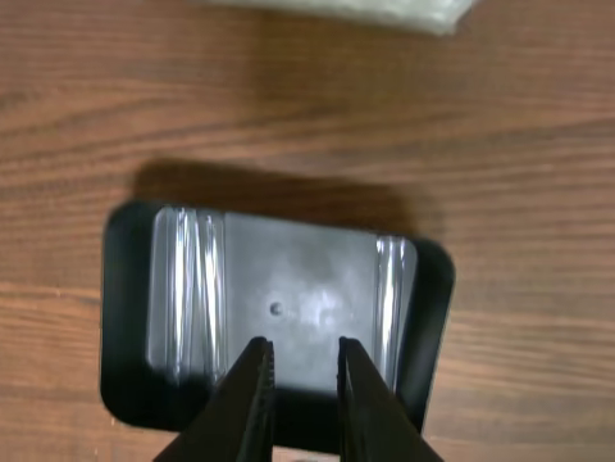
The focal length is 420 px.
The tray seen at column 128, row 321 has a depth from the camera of 252 mm.
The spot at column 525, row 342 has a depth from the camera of 263 mm.
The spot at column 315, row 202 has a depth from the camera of 253 mm.
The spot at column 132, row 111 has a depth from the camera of 250 mm.
